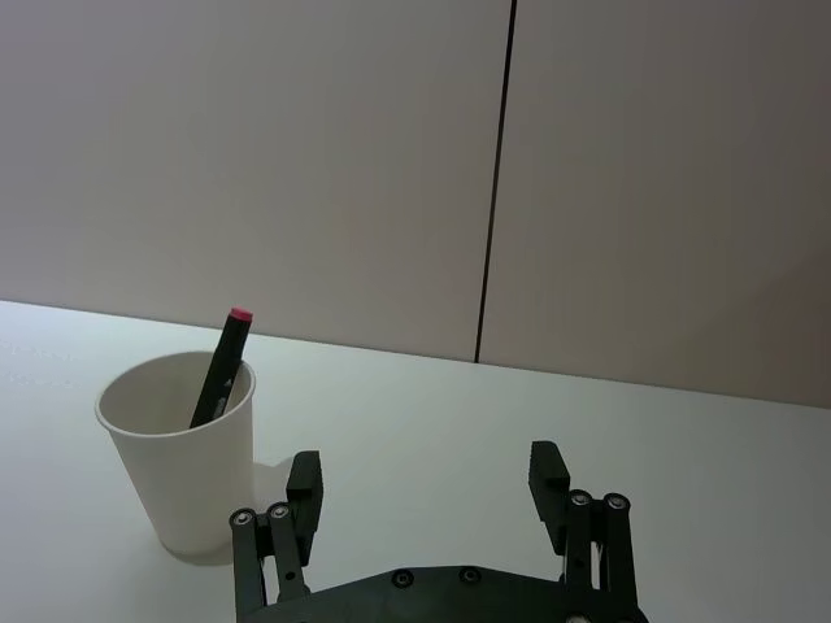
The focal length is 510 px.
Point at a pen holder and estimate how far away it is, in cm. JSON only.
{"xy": [182, 454], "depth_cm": 28.6}
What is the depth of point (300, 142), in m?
0.481
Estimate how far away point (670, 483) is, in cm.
42.5
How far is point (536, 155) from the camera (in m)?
0.449
